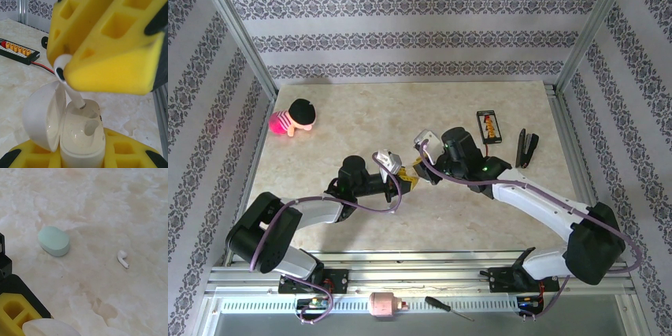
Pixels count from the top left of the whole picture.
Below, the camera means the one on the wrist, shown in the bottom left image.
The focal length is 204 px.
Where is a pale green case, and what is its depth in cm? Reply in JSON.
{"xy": [53, 241], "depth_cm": 34.1}
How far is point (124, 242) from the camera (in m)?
0.36
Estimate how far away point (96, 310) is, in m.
0.30
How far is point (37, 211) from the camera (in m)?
0.41
